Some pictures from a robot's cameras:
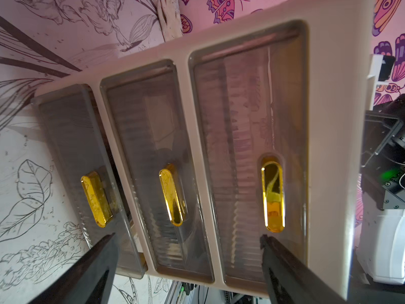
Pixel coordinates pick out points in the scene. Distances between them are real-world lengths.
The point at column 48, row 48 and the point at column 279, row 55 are 228 millimeters apart.
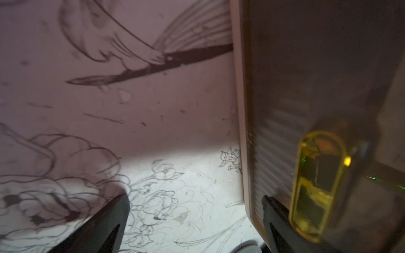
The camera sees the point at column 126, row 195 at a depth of 94 millimeters.
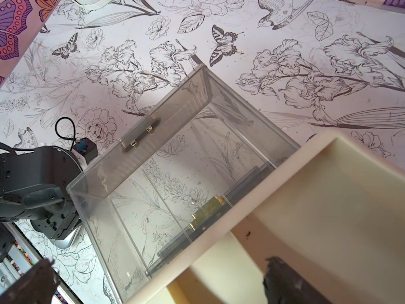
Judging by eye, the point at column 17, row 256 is 400 millimeters from the camera.
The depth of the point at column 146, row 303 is 137 millimeters.
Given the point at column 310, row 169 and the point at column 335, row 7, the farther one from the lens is the point at column 335, row 7.
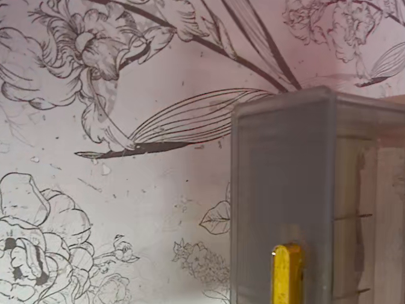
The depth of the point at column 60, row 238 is 244 millimeters.
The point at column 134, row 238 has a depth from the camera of 282 millimeters.
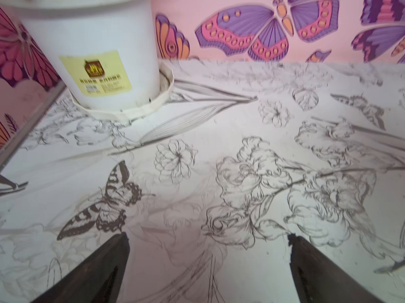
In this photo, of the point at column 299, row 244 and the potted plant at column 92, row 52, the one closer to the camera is the point at column 299, row 244.
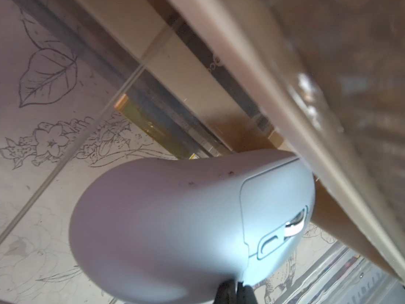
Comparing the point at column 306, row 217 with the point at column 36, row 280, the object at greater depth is the point at column 36, row 280.
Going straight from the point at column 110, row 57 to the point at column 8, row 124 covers 71 millimeters.
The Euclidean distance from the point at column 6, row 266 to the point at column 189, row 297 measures 162 millimeters.
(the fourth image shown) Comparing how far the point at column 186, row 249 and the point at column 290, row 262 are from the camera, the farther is the point at column 186, row 249.
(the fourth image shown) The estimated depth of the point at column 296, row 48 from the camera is 424 millimeters.
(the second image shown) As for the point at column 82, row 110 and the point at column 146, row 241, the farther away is the point at column 146, row 241.
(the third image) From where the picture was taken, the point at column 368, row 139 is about 407 millimeters away.
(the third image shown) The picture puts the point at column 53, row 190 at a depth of 210 millimeters.
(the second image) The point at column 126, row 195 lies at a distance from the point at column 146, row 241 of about 52 millimeters.
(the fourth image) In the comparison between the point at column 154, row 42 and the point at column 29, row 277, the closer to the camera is the point at column 29, row 277.
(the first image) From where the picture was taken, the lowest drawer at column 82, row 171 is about 156 millimeters away.
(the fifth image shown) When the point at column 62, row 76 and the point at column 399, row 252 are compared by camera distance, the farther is the point at column 62, row 76.
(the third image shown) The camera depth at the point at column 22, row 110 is 492 millimeters.
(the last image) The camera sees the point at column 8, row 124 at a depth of 169 millimeters.
